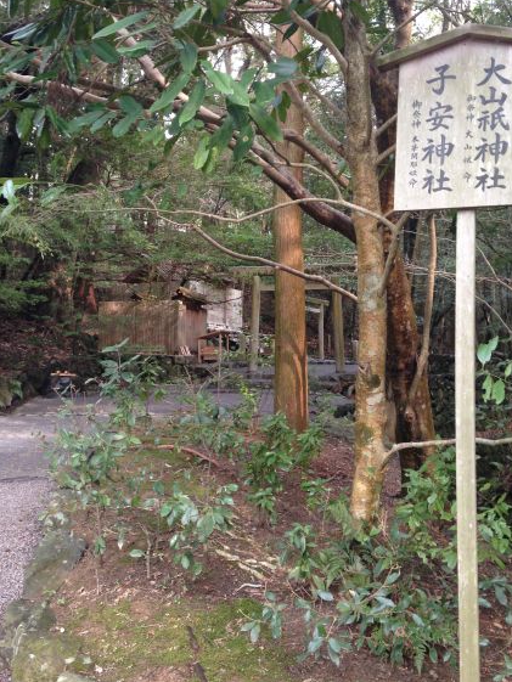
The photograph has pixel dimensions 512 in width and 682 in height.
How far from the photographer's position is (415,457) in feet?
12.6

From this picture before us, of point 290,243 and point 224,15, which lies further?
point 290,243

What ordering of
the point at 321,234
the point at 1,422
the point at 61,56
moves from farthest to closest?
1. the point at 321,234
2. the point at 1,422
3. the point at 61,56

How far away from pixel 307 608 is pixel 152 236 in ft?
33.0

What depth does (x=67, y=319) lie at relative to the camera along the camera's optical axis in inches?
565

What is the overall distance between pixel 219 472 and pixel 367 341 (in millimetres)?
2036

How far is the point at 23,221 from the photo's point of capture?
20.9ft

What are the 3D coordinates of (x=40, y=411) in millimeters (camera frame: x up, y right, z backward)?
(-1130, -3450, -10256)

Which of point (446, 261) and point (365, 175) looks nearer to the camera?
point (365, 175)

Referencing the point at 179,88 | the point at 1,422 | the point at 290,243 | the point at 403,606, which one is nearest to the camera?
the point at 179,88

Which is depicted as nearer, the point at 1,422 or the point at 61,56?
the point at 61,56

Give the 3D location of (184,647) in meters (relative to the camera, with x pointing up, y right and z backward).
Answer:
(-1.28, -0.30, -2.68)

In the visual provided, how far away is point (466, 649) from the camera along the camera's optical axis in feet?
6.03

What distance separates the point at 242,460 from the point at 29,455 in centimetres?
324

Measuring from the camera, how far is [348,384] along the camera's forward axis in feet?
40.4

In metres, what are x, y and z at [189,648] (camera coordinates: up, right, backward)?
(-1.28, -0.28, -2.67)

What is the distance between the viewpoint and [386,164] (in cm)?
335

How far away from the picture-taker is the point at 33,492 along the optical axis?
515cm

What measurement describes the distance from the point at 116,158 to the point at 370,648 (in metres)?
9.61

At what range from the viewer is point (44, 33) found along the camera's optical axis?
2678 millimetres

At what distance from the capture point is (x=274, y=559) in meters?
3.29

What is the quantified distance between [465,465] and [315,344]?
67.7 feet

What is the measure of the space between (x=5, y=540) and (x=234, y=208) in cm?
944
